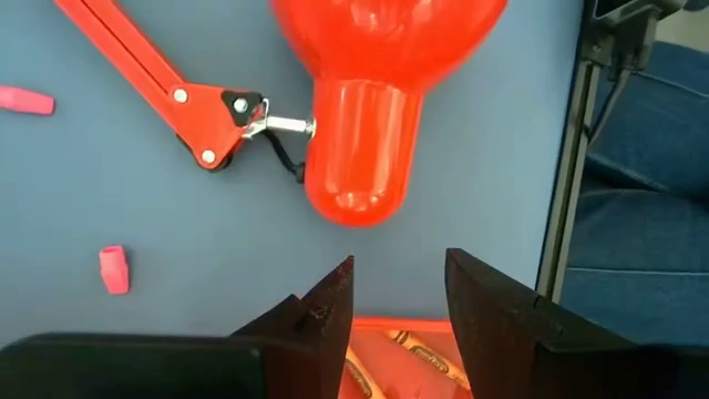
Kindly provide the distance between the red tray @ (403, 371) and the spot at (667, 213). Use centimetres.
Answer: 44.2 cm
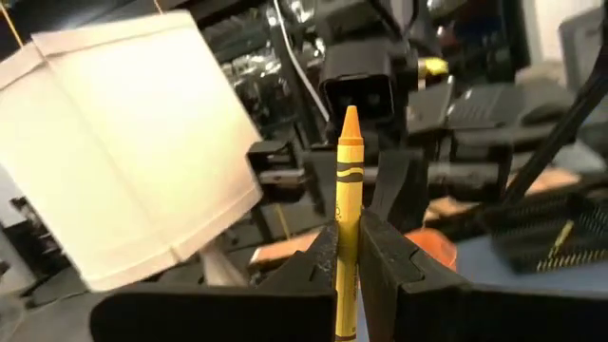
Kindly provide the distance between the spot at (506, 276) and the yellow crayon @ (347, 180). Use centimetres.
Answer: 47.3 cm
